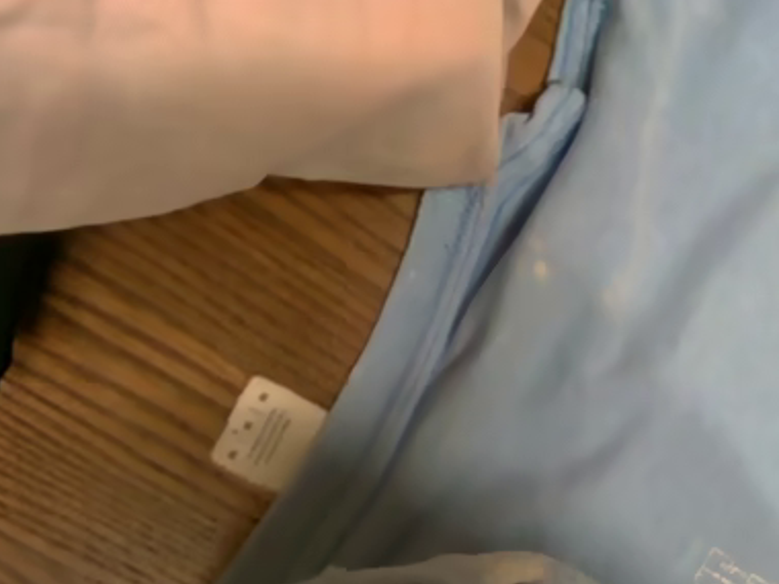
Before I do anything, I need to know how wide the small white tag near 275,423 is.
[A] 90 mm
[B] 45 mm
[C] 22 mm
C
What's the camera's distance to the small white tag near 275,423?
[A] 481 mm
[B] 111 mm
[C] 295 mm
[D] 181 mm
D
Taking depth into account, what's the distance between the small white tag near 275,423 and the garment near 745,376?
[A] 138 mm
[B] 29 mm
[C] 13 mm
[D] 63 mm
A
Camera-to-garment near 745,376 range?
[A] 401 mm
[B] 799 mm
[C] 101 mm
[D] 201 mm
D
